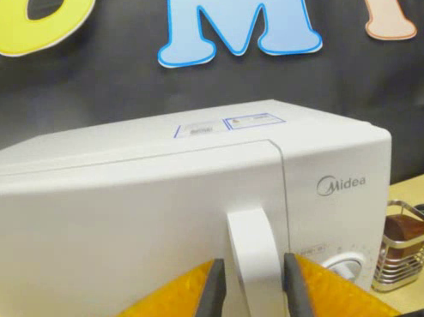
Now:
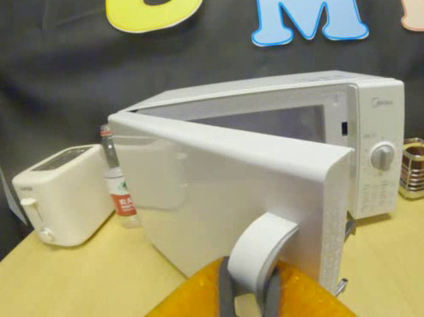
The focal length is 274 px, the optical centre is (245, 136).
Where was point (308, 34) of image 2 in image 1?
[237, 48]
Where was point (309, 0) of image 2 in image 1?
[240, 1]
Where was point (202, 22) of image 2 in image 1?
[97, 38]
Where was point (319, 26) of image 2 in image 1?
[254, 36]
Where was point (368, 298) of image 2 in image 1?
out of view
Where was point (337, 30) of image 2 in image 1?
[279, 41]
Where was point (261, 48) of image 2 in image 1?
[171, 70]
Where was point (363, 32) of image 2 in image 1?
[315, 44]
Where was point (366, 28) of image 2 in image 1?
[319, 38]
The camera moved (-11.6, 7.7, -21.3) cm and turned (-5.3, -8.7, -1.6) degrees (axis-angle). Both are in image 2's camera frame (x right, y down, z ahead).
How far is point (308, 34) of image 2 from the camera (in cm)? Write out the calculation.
Match in image 1: (237, 48)
Lens distortion: too large to triangulate
Depth: about 73.4 cm
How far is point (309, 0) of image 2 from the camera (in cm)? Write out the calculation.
Match in image 1: (240, 1)
Lens distortion: too large to triangulate
Depth: about 70.9 cm
